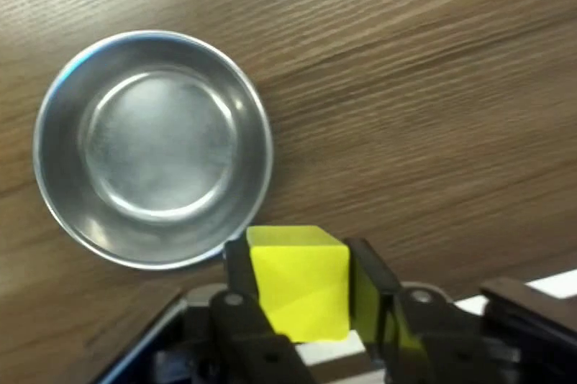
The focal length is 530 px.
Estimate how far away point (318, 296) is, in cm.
16.3
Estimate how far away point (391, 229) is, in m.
0.316
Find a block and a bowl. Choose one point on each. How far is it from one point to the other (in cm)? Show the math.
Block: at (299, 257), depth ≈ 16.1 cm
Bowl: at (152, 137), depth ≈ 30.3 cm
Gap across the image ≈ 8.5 cm
Depth gap = 30.3 - 16.1 = 14.2 cm
Distance = √(gap across the image² + depth gap²) = √(8.5² + 14.2²) = 16.5 cm
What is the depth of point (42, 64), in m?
0.297
